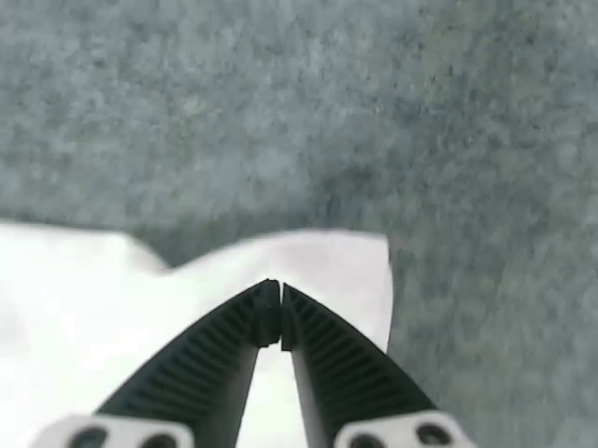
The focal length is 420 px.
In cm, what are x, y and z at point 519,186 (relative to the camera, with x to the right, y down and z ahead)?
(7.9, -1.4, 15.8)

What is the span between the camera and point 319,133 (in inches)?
5.87

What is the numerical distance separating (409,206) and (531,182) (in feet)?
0.152

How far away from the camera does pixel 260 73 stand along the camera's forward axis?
144 mm

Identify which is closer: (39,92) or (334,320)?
(334,320)

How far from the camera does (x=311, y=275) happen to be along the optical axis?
15.1 cm

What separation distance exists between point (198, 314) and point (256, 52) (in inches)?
3.78

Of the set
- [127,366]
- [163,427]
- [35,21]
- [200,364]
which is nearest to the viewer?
[163,427]

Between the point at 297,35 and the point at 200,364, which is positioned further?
the point at 297,35

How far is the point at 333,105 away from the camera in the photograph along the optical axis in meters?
0.148

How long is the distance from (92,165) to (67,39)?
0.041m

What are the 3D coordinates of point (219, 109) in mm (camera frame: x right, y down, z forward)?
(-31, -39, 145)

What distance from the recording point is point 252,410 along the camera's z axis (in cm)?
16.7

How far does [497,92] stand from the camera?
0.496 feet

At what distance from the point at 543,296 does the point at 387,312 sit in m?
0.063

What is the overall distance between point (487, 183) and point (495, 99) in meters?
0.030

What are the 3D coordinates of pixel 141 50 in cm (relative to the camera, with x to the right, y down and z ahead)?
(-5.5, -5.8, 14.0)

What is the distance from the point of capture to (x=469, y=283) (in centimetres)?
16.4

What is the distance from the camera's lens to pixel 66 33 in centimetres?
13.7

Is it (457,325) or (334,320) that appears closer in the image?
(334,320)

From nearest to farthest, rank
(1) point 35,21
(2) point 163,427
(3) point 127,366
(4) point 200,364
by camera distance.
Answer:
(2) point 163,427 < (4) point 200,364 < (1) point 35,21 < (3) point 127,366

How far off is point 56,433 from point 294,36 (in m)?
0.128

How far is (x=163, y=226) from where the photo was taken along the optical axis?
15.1cm
